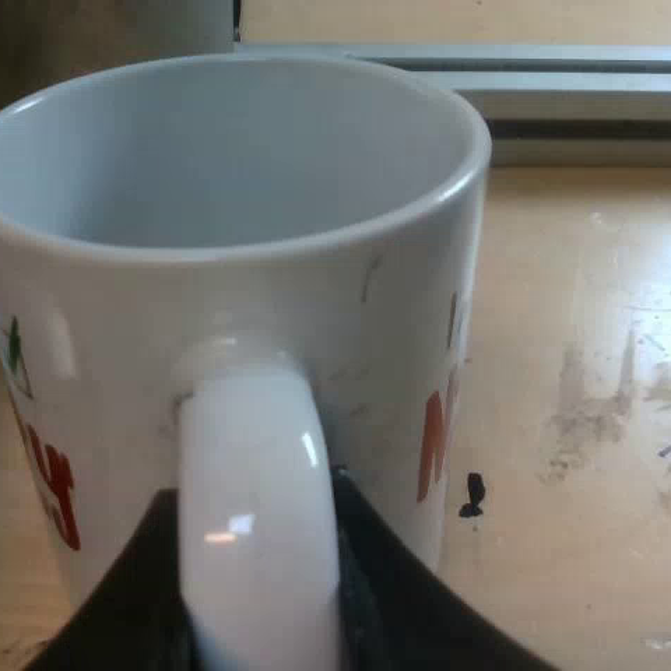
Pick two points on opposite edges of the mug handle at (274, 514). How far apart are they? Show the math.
Real span: about 1.6 cm
Opposite edges: (180, 517), (333, 513)
Apparent span = sqrt((333 - 180)^2 + (517 - 513)^2) = 153 px
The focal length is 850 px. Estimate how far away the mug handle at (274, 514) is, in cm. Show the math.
Distance = focal length * real span / apparent span = 850 * 1.6 / 153 = 8.9 cm
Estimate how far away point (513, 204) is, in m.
0.287
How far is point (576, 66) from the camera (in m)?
0.292
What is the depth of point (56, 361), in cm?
11.3
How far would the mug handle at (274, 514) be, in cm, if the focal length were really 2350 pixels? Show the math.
Distance = focal length * real span / apparent span = 2350 * 1.6 / 153 = 24.6 cm
